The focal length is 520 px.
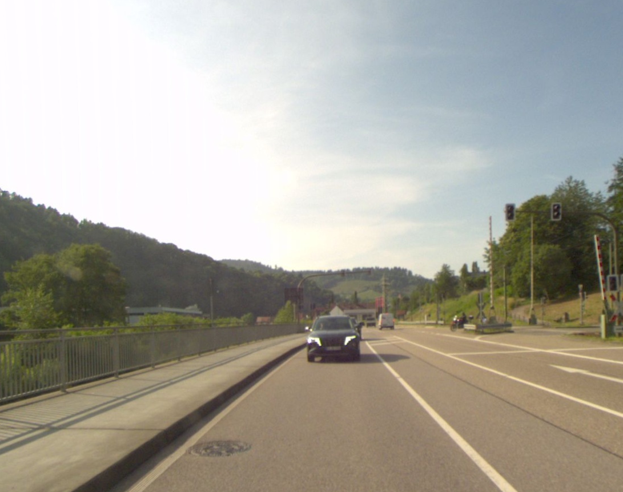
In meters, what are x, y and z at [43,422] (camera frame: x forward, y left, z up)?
(7.63, 4.02, -2.65)

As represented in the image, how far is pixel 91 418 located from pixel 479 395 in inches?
285

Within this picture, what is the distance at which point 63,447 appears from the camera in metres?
6.10

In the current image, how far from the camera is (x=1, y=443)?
6.40 meters

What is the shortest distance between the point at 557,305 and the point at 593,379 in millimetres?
64744

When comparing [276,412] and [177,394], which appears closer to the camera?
[276,412]

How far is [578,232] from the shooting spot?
3051 inches

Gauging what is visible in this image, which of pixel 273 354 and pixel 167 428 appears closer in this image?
pixel 167 428

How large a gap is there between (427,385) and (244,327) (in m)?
16.8

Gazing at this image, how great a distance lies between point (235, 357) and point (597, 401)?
44.7 ft

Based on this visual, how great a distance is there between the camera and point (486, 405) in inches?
359

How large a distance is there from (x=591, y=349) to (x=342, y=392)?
14444mm

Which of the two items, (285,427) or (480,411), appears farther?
(480,411)

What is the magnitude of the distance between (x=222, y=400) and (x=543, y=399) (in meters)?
6.09

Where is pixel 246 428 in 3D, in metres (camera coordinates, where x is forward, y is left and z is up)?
(7.71, 1.00, -2.81)

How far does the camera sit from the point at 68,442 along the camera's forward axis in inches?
249

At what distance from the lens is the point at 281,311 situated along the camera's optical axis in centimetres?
5994

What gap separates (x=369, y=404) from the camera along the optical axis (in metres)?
9.63

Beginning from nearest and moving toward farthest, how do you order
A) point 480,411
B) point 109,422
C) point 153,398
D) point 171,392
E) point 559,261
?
1. point 109,422
2. point 480,411
3. point 153,398
4. point 171,392
5. point 559,261

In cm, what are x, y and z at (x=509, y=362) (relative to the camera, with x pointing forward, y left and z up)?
(1680, -659, -389)

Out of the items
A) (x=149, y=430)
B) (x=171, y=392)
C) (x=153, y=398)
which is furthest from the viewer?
(x=171, y=392)

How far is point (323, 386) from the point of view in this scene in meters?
12.1

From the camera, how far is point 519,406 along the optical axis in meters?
8.80
